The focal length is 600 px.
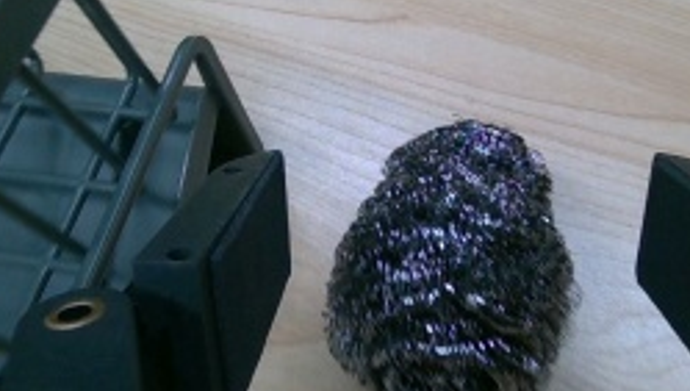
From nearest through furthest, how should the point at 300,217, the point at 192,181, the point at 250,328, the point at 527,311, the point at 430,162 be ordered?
the point at 250,328, the point at 527,311, the point at 430,162, the point at 192,181, the point at 300,217

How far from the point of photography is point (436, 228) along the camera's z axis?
0.394 ft

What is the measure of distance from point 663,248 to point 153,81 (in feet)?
0.355

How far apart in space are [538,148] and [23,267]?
0.447ft

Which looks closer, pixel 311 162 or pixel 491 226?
pixel 491 226

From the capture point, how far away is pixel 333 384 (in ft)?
0.520

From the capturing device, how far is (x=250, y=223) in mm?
87

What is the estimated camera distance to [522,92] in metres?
0.187

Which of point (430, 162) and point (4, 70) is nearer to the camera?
point (4, 70)

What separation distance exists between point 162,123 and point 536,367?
9.0cm

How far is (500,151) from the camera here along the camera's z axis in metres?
0.134

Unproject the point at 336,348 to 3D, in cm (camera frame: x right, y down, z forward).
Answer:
(-0.1, 3.2, 12.8)

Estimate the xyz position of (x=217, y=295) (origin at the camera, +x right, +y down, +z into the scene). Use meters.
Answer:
(-0.015, 0.012, 0.075)

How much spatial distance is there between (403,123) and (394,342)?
9.1 centimetres

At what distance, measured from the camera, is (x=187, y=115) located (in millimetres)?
155

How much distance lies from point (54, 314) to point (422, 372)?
0.218 feet

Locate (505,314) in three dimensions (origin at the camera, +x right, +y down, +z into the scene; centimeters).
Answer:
(3.0, 2.2, 11.1)

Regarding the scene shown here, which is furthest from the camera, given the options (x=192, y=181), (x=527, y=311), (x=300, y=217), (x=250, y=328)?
(x=300, y=217)

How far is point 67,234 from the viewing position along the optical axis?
0.453 ft

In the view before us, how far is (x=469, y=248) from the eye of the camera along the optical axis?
11.7cm

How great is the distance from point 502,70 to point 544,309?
0.099 meters

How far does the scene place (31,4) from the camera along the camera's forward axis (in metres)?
0.095

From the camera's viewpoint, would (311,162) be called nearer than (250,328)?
No
